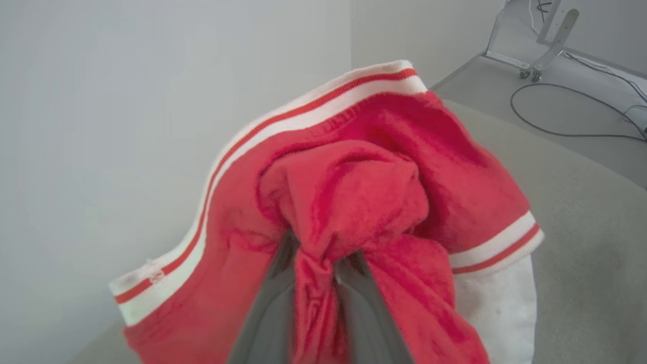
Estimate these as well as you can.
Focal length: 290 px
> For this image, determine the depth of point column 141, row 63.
379 millimeters.
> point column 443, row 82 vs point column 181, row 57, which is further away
Point column 443, row 82.
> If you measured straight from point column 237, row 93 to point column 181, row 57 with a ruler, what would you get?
113 millimeters.
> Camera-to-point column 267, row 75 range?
534 millimeters.
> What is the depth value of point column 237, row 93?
509 millimeters.
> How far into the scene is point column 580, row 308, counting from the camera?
352 millimeters.
